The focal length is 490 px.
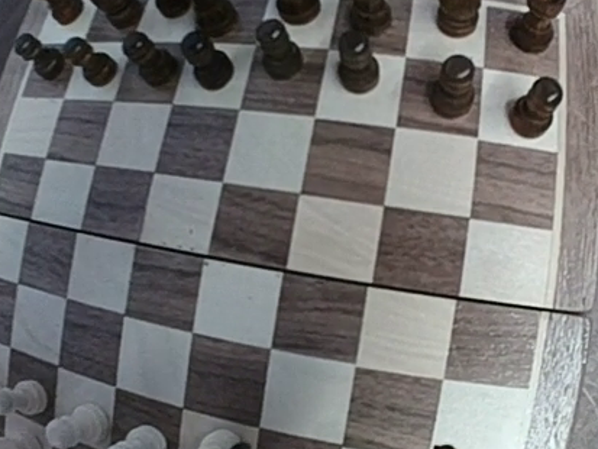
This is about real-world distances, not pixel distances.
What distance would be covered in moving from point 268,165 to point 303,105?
2.7 cm

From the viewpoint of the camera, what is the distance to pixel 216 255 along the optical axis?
17.9 centimetres

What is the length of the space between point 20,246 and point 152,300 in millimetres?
76

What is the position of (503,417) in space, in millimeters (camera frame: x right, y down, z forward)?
(70, 68, 149)

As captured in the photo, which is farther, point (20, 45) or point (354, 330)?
point (20, 45)

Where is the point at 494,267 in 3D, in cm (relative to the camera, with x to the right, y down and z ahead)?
(6.7, 1.5, 15.8)

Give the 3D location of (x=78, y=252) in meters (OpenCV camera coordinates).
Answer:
(-0.093, 0.012, 0.193)

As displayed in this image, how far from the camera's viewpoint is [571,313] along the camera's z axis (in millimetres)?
151

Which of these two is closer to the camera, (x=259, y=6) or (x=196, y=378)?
(x=196, y=378)

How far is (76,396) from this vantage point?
0.602 feet

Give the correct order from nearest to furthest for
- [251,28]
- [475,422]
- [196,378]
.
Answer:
[475,422], [196,378], [251,28]

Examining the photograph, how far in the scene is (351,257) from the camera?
0.169 meters

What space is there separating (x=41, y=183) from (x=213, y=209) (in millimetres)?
90

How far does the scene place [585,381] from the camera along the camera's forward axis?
0.546 feet

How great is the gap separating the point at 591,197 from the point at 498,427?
0.089m

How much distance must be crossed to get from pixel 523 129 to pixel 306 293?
9.7 cm

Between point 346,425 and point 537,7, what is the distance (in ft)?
0.526

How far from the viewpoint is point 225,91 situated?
0.191 metres

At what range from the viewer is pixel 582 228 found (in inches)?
6.04

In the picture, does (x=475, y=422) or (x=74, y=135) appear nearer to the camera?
(x=475, y=422)

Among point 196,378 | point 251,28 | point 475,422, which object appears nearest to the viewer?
point 475,422

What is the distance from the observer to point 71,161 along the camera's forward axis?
0.660ft

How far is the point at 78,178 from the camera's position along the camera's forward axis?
0.651ft
